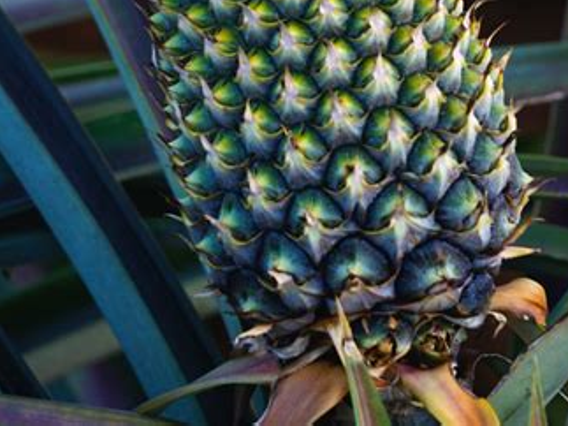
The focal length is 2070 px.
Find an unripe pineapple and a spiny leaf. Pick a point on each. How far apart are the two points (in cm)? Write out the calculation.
Unripe pineapple: pixel (315, 58), depth ≈ 71.2 cm
Spiny leaf: pixel (220, 377), depth ≈ 74.5 cm
Offset across the image ≈ 12.1 cm
Depth offset = 74.5 − 71.2 = 3.3 cm
Straight-line distance = √(offset across the image² + depth offset²) = √(12.1² + 3.3²) = 12.5 cm
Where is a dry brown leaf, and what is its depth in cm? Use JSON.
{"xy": [521, 300], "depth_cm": 76.0}
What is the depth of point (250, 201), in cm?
71.7
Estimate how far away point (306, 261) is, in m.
0.723
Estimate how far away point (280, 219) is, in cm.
71.9
